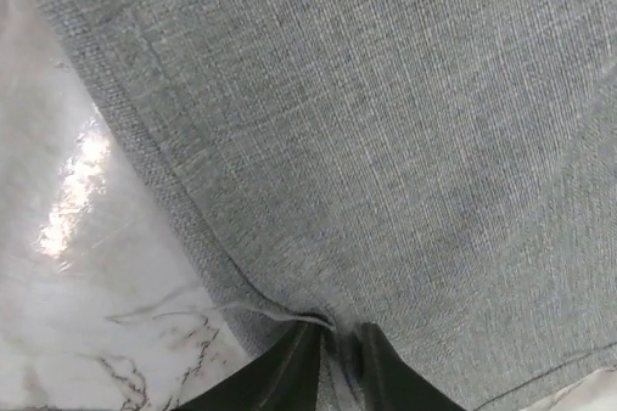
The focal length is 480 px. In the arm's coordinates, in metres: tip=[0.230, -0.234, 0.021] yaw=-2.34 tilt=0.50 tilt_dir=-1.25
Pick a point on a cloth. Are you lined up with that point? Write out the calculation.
Cloth: pixel (488, 167)
Where the gripper would land: (334, 327)
Error right in the picture ≈ 0.048 m
Error up in the picture ≈ 0.049 m
Picture right, in the arm's axes = (cos(yaw), sin(yaw)) = (cos(-2.34), sin(-2.34)) = (-0.696, -0.718)
Picture up, in the arm's axes = (-sin(yaw), cos(yaw)) = (0.718, -0.696)
Move = error right · picture right + error up · picture up = 0.048 · (-0.696, -0.718) + 0.049 · (0.718, -0.696) = (0.002, -0.069) m
New position = tip + move = (0.230, -0.234) + (0.002, -0.069) = (0.232, -0.303) m
Length of the move = √(0.002² + (-0.069)²) = 0.069 m
Lined up (within 0.02 m)? 0.069 ≥ 0.02, so no
